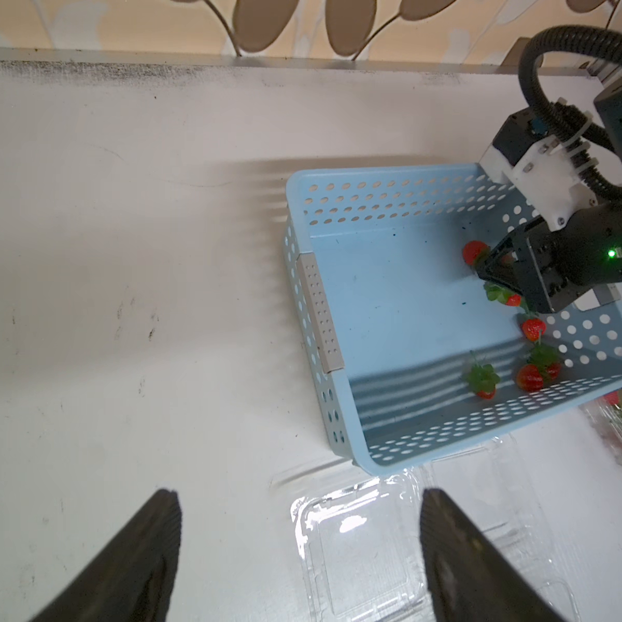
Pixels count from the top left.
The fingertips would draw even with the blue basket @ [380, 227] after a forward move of 0.308 metres.
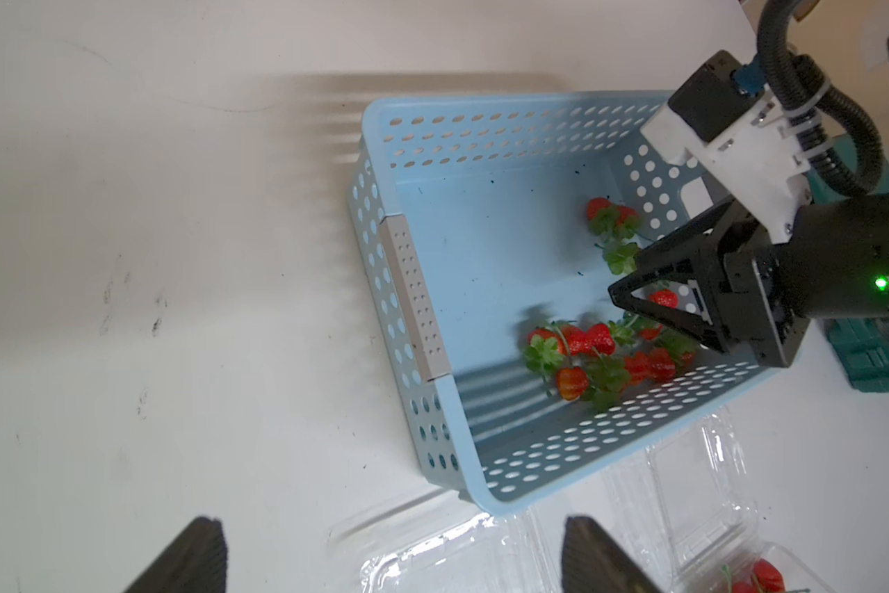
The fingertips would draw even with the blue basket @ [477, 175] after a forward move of 0.307 metres.
